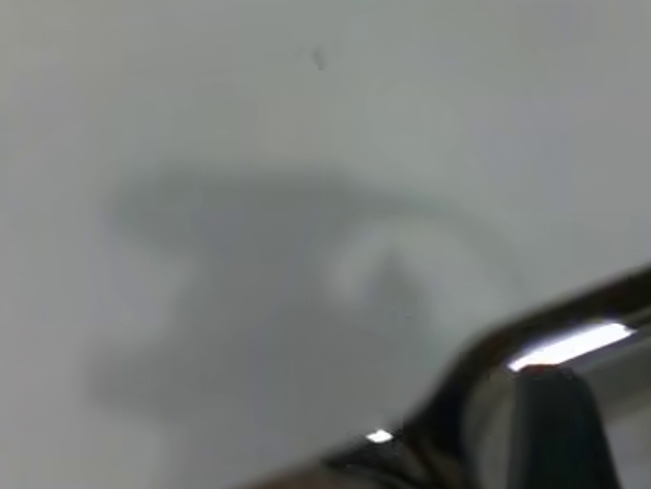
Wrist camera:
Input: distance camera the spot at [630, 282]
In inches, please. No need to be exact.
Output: ~18 inches.
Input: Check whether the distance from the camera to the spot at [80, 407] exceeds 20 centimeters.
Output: Yes.
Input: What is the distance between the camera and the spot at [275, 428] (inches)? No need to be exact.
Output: ~18 inches.
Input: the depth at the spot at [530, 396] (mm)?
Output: ~119 millimeters.
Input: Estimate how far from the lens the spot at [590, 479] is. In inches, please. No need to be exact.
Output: ~4 inches.
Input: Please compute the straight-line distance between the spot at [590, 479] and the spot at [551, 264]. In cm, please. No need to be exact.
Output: ~36 centimeters.
